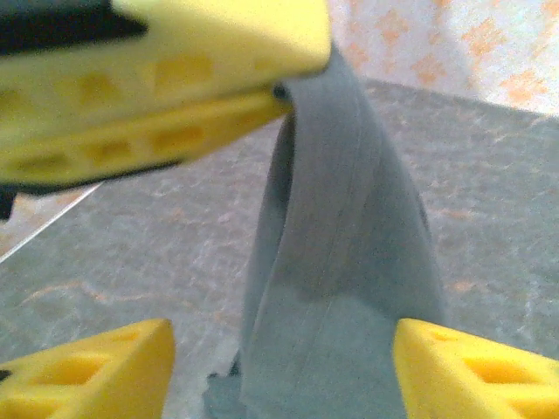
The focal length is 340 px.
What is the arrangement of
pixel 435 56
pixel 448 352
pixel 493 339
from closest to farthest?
pixel 448 352, pixel 493 339, pixel 435 56

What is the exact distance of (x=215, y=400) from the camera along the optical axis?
1.049ft

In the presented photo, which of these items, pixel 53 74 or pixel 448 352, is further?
pixel 448 352

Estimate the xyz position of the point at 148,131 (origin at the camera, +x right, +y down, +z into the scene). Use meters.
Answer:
(-0.024, -0.013, 0.061)

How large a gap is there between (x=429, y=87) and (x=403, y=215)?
1.961 feet

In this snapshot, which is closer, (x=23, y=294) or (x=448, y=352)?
(x=448, y=352)

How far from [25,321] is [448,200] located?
55.3 cm

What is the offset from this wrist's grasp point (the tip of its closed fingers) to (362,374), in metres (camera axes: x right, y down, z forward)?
(0.024, 0.017, 0.012)

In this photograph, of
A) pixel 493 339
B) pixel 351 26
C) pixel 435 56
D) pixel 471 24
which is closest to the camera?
pixel 493 339

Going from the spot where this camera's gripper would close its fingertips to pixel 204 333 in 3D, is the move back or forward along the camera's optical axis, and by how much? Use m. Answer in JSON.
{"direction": "forward", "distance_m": 0.279}

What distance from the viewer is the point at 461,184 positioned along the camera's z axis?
1.479ft

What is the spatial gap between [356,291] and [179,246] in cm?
39.9

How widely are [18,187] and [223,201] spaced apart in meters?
0.43

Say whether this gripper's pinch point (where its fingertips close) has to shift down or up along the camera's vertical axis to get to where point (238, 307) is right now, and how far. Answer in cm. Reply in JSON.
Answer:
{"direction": "down", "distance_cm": 7.9}

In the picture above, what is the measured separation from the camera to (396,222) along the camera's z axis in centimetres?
8.4

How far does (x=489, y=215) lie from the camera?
1.359ft

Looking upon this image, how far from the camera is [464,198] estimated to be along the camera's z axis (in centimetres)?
43.6

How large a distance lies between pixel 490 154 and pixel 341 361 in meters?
0.48

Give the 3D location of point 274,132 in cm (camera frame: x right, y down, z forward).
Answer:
(-1.4, -12.8, 58.7)

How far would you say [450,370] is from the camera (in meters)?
0.07

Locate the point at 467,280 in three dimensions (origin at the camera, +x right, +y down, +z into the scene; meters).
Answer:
(0.199, 0.080, 0.365)

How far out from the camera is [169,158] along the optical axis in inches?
2.90

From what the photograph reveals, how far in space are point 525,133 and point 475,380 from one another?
55.5cm

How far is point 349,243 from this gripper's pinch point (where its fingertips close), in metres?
0.03

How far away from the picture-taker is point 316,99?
6.3cm

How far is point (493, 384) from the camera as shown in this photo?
60 mm

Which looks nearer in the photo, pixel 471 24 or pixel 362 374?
pixel 362 374
